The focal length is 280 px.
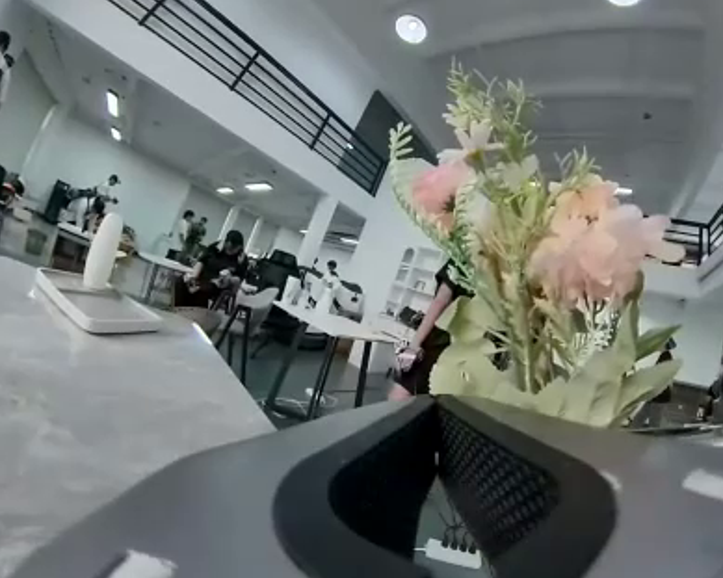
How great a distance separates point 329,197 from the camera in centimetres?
478.2

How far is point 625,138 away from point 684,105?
1.672 meters

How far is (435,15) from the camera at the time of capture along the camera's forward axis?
12.576ft

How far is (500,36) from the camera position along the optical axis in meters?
3.694

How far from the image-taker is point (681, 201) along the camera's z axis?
4578mm

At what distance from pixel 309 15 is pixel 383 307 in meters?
5.073

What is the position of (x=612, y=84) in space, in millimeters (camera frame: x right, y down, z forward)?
(4727, -4136, 3250)

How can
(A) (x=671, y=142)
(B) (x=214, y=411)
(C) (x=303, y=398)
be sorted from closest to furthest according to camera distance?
(B) (x=214, y=411)
(C) (x=303, y=398)
(A) (x=671, y=142)

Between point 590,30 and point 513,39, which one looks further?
point 513,39

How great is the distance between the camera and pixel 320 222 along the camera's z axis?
4826 millimetres

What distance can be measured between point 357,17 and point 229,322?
564.4cm

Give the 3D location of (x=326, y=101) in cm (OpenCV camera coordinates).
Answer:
(-76.5, -323.4, 442.6)

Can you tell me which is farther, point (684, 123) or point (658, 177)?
point (658, 177)

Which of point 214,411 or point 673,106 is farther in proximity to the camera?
point 673,106

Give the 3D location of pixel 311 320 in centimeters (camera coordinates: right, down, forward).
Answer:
(-31.2, 19.6, 179.6)

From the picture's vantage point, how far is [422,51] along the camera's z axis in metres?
4.797

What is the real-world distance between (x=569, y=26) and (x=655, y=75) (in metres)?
1.982

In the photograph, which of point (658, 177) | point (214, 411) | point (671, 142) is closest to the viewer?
point (214, 411)

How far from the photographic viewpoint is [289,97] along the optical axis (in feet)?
13.345

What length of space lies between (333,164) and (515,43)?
4.323 meters

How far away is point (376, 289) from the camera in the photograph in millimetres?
4703

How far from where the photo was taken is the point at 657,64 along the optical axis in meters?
2.272

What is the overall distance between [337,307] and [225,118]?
311.3 cm
